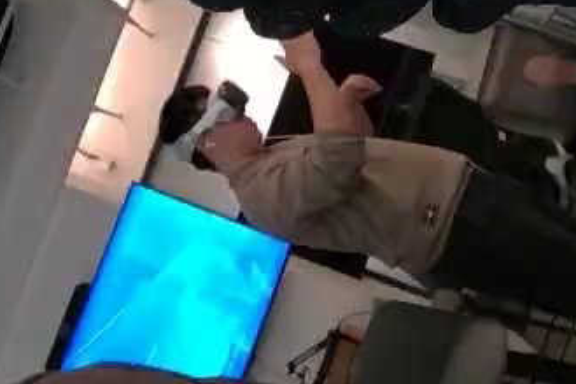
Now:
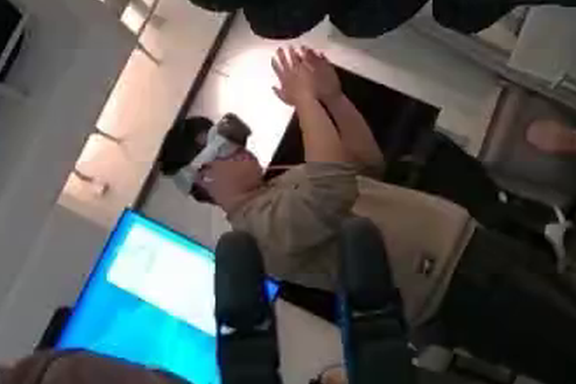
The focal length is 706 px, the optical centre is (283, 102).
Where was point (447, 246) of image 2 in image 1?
[448, 193]
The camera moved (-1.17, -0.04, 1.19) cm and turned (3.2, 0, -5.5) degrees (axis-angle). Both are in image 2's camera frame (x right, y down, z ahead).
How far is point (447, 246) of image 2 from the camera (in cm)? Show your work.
In image 1: (448, 193)
Lens distortion: small
With the camera's turn undone = (448, 193) rotated by (-3.2, 0, 5.5) degrees = (438, 249)
Disparity in x = 438 - 447 = -9 px, too small to triangulate
Estimated depth: about 127.9 cm
